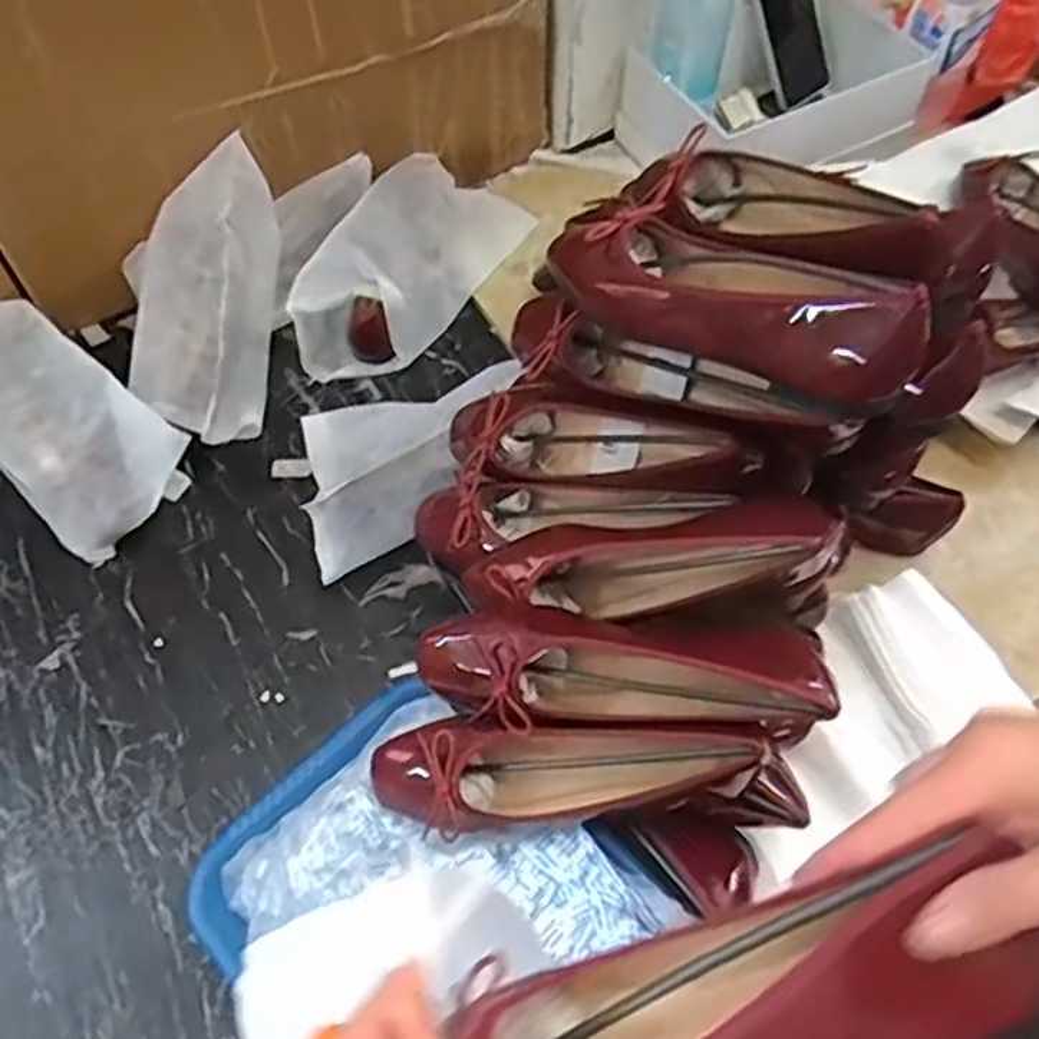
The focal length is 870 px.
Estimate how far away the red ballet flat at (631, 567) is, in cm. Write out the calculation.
Endpoints: (462, 589), (843, 538)
Physical size ~ 26.2 cm
Size in pixels = sqrt((843 - 462)**2 + (589 - 538)**2) = 384 px
Depth = focal length * physical size / size in pixels = 870 * 26.2 / 384 = 59.4 cm
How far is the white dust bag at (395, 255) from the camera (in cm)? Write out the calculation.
Endpoints: (483, 188), (315, 381)
Physical size ~ 27.5 cm
Size in pixels = sqrt((483 - 315)**2 + (381 - 188)**2) = 256 px
Depth = focal length * physical size / size in pixels = 870 * 27.5 / 256 = 93.5 cm
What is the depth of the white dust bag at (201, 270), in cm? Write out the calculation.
Endpoints: (234, 132), (207, 443)
Physical size ~ 31.2 cm
Size in pixels = sqrt((234 - 207)**2 + (443 - 132)**2) = 312 px
Depth = focal length * physical size / size in pixels = 870 * 31.2 / 312 = 87.0 cm
